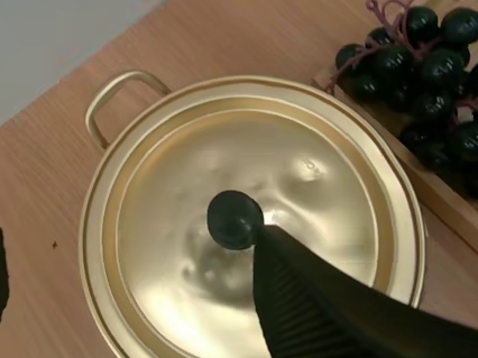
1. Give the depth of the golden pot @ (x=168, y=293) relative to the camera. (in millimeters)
Roughly 217 millimeters
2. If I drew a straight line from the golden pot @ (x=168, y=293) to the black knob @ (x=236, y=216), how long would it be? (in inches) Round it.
Roughly 2 inches
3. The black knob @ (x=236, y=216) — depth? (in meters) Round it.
Roughly 0.20 meters
